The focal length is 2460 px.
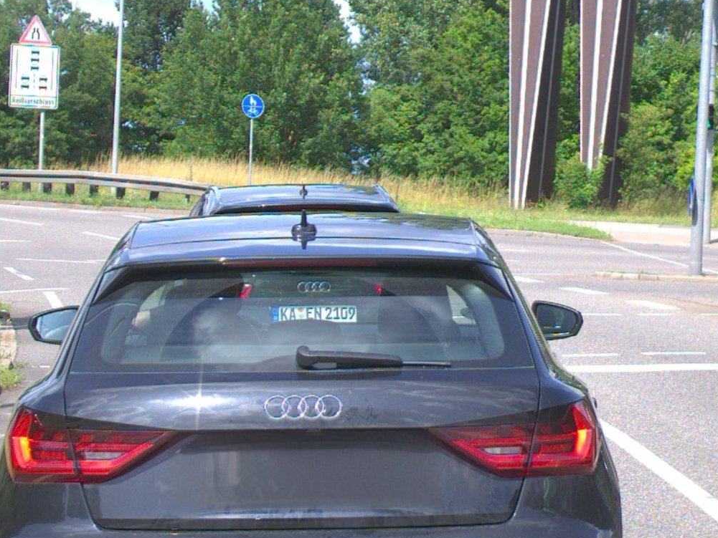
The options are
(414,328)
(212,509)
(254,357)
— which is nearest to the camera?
(212,509)

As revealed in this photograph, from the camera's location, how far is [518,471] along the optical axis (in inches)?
246

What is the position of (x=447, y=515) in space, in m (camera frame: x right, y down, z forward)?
(0.23, 0.62, 6.24)

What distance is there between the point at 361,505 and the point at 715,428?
28.3 feet

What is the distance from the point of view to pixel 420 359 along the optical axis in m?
6.54

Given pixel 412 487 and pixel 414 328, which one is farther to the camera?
pixel 414 328

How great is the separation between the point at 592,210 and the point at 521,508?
50.9m

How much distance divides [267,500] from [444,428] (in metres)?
0.48

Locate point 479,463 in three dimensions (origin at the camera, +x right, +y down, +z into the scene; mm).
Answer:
(302, 485, 6156)

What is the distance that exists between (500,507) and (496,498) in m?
0.04

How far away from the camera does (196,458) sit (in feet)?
20.4

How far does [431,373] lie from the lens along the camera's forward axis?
6.26m

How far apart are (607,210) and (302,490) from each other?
168 feet

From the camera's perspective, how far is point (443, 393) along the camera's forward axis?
6193mm

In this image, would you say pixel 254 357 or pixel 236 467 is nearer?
pixel 236 467

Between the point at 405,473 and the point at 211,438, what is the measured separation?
19.8 inches

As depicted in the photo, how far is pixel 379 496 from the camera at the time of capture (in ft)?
21.1

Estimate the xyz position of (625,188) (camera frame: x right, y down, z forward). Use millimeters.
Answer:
(6895, -2069, 63307)

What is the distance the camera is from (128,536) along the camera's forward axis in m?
6.26

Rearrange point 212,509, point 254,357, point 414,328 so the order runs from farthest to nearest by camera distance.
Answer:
point 254,357, point 414,328, point 212,509

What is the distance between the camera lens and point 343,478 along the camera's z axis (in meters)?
6.30

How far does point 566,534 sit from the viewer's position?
6.24 m

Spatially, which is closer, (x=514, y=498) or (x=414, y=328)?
(x=514, y=498)
